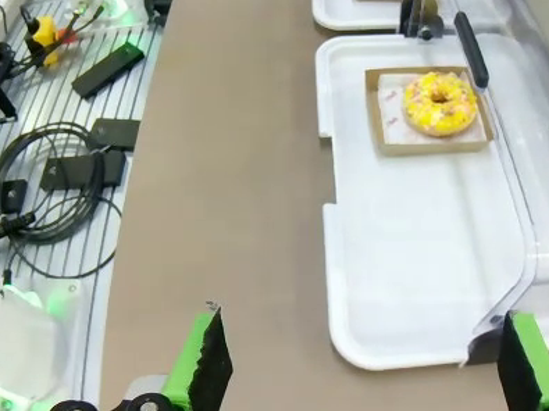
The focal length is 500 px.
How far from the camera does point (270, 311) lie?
507mm

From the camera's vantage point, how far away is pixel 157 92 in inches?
27.52

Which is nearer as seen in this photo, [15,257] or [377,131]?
[377,131]

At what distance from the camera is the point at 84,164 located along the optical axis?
2.658ft

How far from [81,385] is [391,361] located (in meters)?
0.431

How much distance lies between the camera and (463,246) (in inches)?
20.15

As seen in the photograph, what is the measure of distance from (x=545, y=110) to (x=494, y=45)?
85 mm

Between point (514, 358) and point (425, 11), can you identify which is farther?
point (425, 11)

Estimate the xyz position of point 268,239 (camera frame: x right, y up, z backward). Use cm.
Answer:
(-0.7, -3.7, -55.0)

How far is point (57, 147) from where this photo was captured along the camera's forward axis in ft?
2.797

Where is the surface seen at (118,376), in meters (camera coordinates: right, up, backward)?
(-0.163, -0.176, -0.485)

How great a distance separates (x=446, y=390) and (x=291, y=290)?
0.611 feet

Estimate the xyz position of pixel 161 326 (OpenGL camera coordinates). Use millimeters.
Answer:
(-119, -126, -510)

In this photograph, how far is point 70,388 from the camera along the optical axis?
0.623 metres

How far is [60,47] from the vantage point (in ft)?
3.311

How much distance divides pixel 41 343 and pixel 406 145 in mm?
532

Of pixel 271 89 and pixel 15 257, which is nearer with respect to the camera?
pixel 271 89

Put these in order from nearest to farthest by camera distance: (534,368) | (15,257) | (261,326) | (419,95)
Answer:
(534,368) < (261,326) < (419,95) < (15,257)

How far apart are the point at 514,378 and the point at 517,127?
0.302 meters

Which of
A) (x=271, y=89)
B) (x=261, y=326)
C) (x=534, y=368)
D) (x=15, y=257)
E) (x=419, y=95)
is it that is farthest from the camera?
(x=15, y=257)

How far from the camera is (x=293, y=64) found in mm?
696

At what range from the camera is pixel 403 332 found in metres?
0.470

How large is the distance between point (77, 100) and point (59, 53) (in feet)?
0.567
